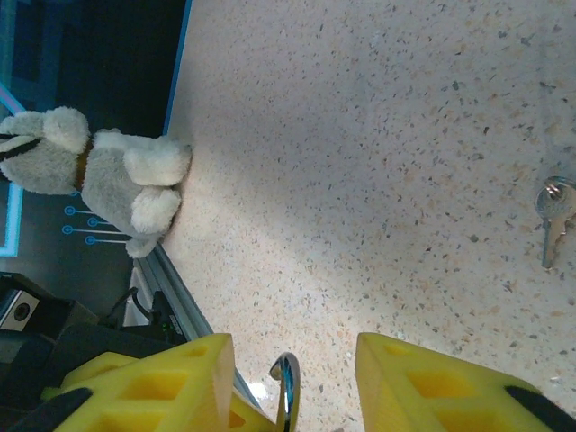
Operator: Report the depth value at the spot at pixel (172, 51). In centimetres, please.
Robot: ~64.2 cm.
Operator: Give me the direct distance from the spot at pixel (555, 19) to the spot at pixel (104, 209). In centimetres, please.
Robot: ~49.4 cm.
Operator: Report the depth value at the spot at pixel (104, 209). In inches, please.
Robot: ~18.7 in.
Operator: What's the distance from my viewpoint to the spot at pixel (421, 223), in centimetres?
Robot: ~17.8 cm.
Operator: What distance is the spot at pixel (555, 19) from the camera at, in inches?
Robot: ~5.4 in.
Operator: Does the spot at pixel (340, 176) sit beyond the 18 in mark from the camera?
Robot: Nope.
